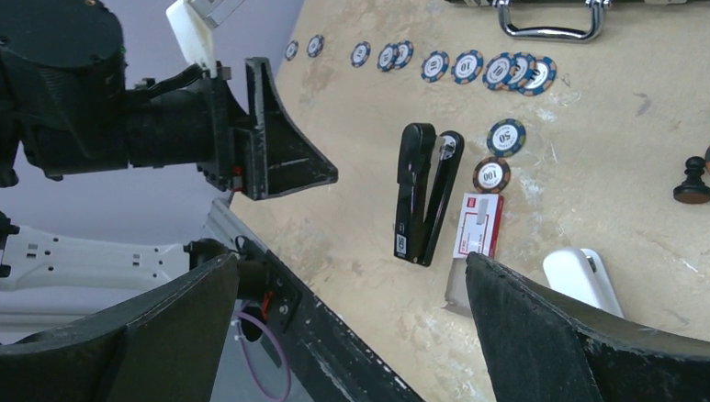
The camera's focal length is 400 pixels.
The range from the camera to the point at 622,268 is 31.0 centimeters.
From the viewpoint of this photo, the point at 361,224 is 53.2 centimeters away.
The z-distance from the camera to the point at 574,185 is 34.8 centimeters.
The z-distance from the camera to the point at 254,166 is 28.9 centimeters.
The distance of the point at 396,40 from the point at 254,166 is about 35.4 centimeters.
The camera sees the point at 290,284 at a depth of 60.2 centimeters.
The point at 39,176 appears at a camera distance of 67.1 centimeters.
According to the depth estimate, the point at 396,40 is 55.4 centimeters from the camera.
